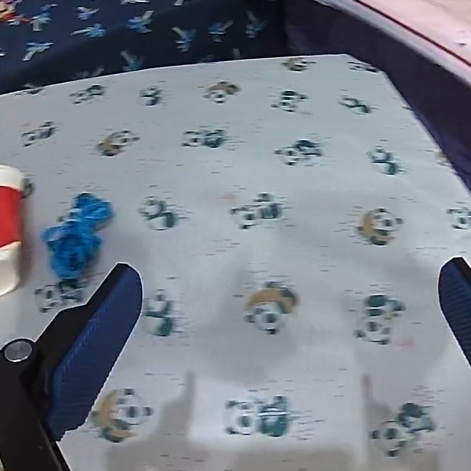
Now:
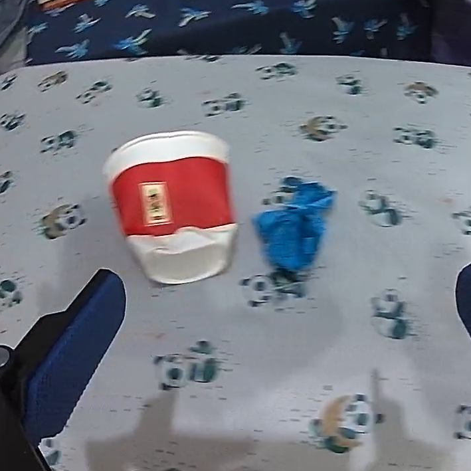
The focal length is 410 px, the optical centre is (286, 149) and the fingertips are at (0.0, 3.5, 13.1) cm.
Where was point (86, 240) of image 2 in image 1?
out of view
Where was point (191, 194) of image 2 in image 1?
out of view
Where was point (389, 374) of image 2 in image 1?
[155, 369]
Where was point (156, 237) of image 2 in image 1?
out of view
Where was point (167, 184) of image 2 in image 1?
out of view
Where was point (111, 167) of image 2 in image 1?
out of view
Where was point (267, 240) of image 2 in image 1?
[52, 253]
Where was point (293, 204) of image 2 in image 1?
[75, 218]
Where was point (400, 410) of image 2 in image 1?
[166, 404]
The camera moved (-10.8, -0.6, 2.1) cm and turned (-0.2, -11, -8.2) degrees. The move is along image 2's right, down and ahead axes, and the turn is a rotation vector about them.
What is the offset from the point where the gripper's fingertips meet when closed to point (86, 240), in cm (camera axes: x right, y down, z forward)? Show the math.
Same point in image 1: out of view, so can't triangulate
Depth ≈ 24.8 cm
Right of the camera ≈ -13.5 cm
Down from the camera ≈ 6.2 cm
From the fingertips = (right, down, depth) − fingertips = (-13.5, 6.2, 24.8) − (0.0, 3.5, 13.1) = (-13.5, 2.7, 11.7) cm
Would closing now pinch that exact spot? no
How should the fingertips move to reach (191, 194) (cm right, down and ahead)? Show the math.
Same point in image 1: out of view, so can't triangulate
Depth ≈ 24.0 cm
Right of the camera ≈ -5.7 cm
Down from the camera ≈ 2.8 cm
From the fingertips = (right, down, depth) − fingertips = (-5.7, 2.8, 24.0) − (0.0, 3.5, 13.1) = (-5.7, -0.7, 10.9) cm
Would closing now pinch that exact spot? no
